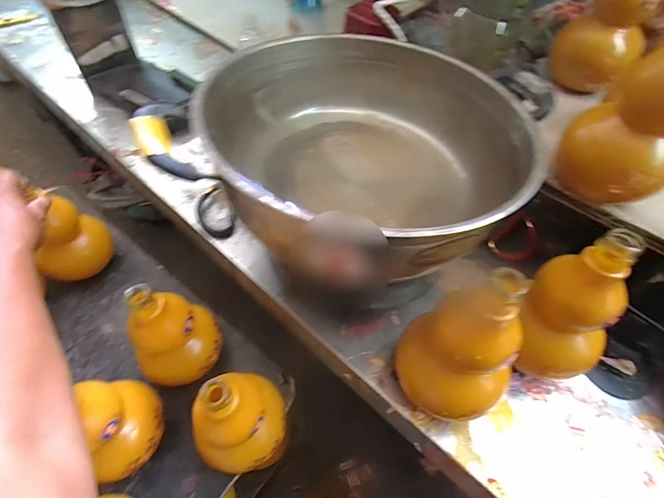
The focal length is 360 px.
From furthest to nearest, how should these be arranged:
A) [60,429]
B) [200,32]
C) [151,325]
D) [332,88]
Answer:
1. [200,32]
2. [332,88]
3. [151,325]
4. [60,429]

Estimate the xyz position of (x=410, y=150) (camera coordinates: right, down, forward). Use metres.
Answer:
(0.093, -0.116, 0.427)

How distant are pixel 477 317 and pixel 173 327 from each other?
318mm

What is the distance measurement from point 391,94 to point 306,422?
2.527 ft

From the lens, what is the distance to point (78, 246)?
0.529m

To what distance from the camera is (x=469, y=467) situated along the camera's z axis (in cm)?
33.6

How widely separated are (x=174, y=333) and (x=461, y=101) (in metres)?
0.419

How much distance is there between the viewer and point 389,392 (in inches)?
14.58

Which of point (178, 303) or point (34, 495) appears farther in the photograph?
point (178, 303)

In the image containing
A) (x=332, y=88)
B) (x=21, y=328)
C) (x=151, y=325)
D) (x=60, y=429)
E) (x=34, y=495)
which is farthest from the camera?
(x=332, y=88)

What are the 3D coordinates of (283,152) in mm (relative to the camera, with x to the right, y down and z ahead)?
(-58, -114, 431)

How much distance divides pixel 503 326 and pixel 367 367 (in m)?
0.163

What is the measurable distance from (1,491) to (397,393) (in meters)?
0.300

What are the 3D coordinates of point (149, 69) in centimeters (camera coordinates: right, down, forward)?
(-34.8, -34.4, 69.3)

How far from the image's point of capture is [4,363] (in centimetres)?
24.7

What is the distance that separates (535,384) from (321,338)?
0.232m

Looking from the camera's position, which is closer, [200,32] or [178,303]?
[178,303]

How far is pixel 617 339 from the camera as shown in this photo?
0.413 m

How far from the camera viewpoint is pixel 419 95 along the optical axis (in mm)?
453

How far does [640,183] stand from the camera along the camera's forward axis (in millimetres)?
323

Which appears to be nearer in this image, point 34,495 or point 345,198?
point 34,495

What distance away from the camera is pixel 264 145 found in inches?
16.58

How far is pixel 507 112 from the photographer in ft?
1.207
